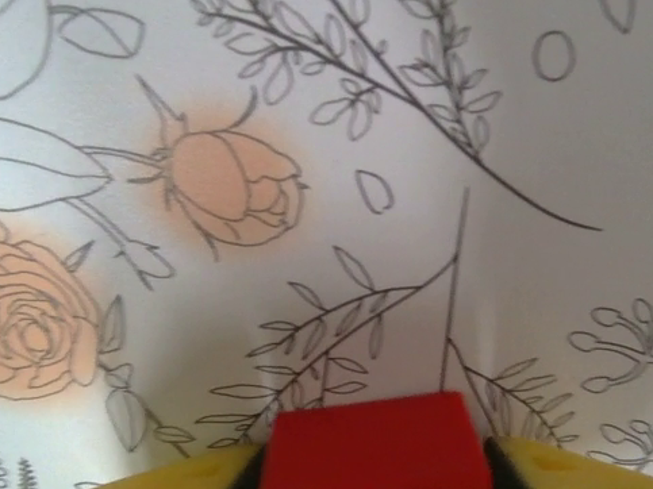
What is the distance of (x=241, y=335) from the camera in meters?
0.083

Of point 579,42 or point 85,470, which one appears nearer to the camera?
point 579,42

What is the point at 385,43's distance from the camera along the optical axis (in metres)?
0.070

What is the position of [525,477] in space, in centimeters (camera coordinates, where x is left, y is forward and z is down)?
(-2.7, 6.9, 3.2)

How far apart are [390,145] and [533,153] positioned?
0.021 metres

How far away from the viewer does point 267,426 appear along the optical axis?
88mm

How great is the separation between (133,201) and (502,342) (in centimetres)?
6.0

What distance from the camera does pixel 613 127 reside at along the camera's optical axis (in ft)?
0.239

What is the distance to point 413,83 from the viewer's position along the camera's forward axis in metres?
0.071

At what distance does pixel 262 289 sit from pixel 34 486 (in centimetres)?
5.4

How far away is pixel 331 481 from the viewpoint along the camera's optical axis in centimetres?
7.3

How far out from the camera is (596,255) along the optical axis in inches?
3.10

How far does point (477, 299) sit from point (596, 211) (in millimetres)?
22

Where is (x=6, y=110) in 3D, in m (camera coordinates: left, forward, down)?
(0.042, 0.073, -0.018)

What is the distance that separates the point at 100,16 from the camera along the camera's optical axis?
69 mm

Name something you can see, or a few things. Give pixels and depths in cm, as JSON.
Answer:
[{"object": "red brick", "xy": [377, 464], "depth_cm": 7.5}]
